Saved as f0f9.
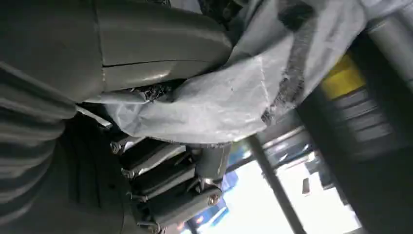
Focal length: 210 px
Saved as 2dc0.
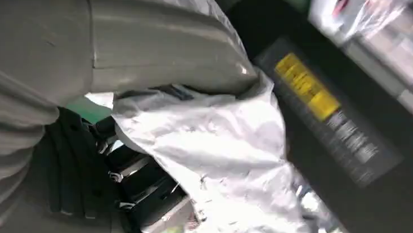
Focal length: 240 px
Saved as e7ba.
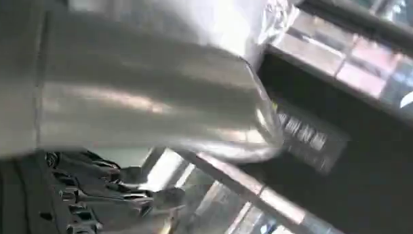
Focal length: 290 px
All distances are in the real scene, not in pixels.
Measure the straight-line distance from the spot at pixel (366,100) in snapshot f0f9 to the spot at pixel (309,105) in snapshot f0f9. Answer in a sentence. A straight line from the spot at pixel (366,100) in snapshot f0f9 to the spot at pixel (309,105) in snapshot f0f9 would be 0.067m long.
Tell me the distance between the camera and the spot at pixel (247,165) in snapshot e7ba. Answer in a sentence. The spot at pixel (247,165) in snapshot e7ba has a depth from the camera of 0.355m.
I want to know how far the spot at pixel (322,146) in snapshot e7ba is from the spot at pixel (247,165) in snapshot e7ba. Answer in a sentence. Between the spot at pixel (322,146) in snapshot e7ba and the spot at pixel (247,165) in snapshot e7ba, the distance is 0.088m.
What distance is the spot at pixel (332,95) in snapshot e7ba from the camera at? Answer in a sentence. The range from the camera to the spot at pixel (332,95) in snapshot e7ba is 0.361m.
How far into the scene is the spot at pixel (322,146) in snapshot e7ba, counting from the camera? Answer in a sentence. The spot at pixel (322,146) in snapshot e7ba appears at a camera distance of 0.348m.
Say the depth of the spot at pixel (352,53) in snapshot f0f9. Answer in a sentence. The spot at pixel (352,53) in snapshot f0f9 is at a depth of 0.280m.
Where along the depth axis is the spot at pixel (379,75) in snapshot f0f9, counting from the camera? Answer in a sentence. The spot at pixel (379,75) in snapshot f0f9 lies at roughly 0.266m from the camera.
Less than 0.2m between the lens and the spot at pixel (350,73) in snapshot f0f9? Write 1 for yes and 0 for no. 0
